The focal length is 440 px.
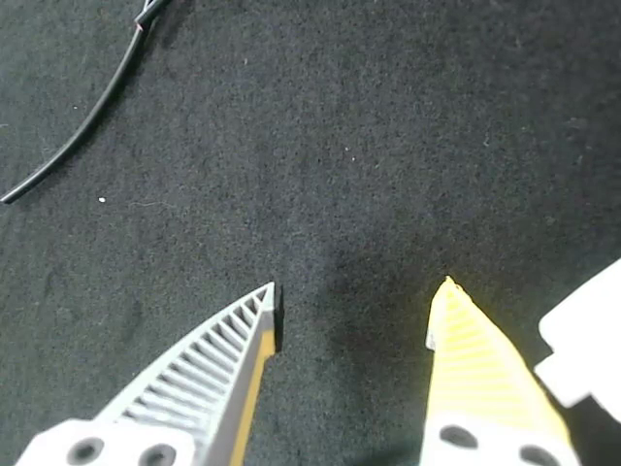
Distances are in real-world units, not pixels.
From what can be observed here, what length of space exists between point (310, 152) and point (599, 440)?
11.6 cm

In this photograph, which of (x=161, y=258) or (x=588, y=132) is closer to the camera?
(x=588, y=132)

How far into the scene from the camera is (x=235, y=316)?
0.110m

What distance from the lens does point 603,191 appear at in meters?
0.121

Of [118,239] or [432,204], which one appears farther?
[118,239]

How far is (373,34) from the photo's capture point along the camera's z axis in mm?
146

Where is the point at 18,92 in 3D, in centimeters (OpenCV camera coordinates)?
(-12.3, -5.9, 19.4)

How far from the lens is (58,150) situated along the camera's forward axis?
0.182 meters

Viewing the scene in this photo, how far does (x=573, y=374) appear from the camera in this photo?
105 mm

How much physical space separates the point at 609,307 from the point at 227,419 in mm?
89

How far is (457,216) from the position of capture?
132 millimetres

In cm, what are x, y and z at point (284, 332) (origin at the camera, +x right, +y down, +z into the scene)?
(-0.5, 3.4, 14.5)

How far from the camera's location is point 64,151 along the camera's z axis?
180 millimetres

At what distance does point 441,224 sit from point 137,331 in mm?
114

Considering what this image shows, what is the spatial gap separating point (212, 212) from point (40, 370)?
0.096 meters

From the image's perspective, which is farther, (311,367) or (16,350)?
(16,350)

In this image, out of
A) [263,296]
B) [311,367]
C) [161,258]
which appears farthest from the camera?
[161,258]

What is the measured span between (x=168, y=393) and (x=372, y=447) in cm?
7.5

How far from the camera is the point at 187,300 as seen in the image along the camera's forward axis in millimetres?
158

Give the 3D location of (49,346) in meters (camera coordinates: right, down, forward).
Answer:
(-0.099, 0.047, 0.175)

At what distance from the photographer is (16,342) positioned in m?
0.180

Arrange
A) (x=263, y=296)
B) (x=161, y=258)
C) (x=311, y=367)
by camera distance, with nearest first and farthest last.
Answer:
(x=263, y=296) → (x=311, y=367) → (x=161, y=258)

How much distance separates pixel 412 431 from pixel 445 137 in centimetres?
8.8
